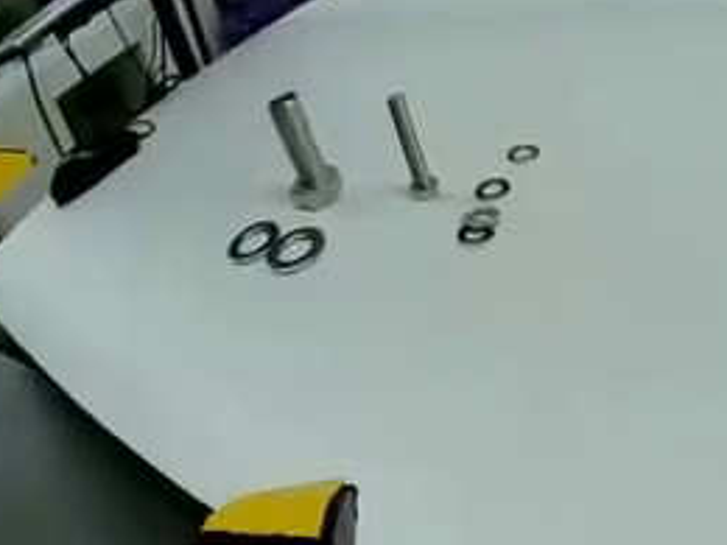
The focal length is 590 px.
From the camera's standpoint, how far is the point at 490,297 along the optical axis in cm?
25.3

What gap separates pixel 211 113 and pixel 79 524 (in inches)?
17.16

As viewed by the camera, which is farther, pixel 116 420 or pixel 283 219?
pixel 283 219

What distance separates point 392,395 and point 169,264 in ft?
0.688

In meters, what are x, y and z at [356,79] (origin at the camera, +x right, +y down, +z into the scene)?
(-0.012, -0.169, 0.511)

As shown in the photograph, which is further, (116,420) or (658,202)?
(116,420)

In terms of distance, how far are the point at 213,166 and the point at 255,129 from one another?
2.17 inches

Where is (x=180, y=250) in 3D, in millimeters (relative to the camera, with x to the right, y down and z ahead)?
(-125, -13, 386)

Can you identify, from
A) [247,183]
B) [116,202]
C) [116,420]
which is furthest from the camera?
[116,202]

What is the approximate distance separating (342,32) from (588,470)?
593 mm

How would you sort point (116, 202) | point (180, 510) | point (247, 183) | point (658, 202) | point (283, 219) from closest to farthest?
point (180, 510), point (658, 202), point (283, 219), point (247, 183), point (116, 202)

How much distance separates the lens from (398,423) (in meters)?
0.223

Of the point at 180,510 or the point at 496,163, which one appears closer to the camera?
the point at 180,510

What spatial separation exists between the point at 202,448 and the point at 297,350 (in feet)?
0.211

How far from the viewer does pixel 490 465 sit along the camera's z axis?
19.4 centimetres

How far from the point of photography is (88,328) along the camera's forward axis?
362 millimetres

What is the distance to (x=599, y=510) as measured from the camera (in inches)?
6.56

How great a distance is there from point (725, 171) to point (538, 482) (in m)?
0.190

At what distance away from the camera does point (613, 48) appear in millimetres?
403

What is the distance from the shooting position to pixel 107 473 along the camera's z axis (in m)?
0.268

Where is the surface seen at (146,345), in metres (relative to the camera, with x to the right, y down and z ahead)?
(-0.126, 0.041, 0.322)

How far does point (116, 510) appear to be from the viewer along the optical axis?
24.9cm

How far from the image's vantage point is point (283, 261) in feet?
1.087
